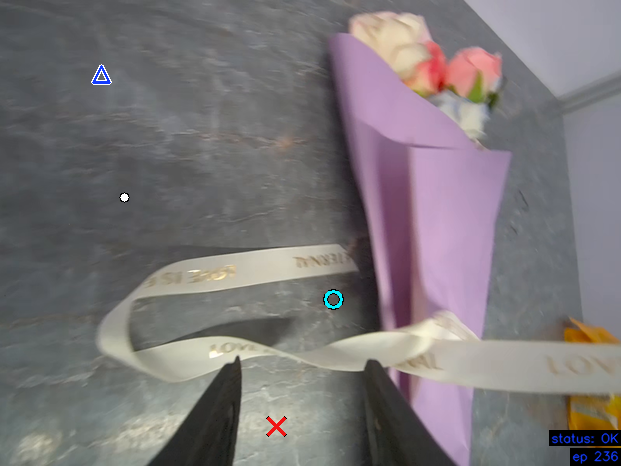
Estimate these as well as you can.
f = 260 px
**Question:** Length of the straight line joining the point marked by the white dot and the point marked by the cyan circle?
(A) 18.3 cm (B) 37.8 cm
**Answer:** A

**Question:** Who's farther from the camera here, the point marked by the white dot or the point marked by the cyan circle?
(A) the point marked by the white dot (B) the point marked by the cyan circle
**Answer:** B

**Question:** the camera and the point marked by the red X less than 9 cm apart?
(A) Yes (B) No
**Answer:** B

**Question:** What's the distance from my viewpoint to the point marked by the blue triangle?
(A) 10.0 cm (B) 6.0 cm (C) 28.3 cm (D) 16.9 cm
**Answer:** D

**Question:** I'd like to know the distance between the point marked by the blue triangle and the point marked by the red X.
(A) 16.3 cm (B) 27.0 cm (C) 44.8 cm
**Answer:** B

